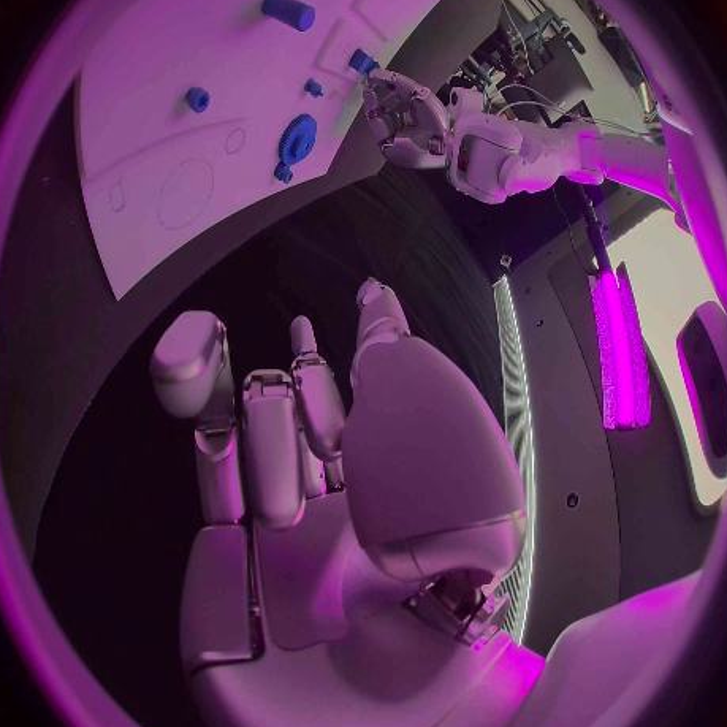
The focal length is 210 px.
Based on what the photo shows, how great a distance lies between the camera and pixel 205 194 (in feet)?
0.481

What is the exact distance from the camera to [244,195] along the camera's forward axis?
0.199 meters

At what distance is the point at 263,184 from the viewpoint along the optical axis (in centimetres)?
21.5

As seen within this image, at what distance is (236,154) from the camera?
147mm

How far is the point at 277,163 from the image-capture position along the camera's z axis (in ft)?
0.683

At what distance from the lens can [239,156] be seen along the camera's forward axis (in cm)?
15.2

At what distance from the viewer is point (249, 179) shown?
0.616 ft
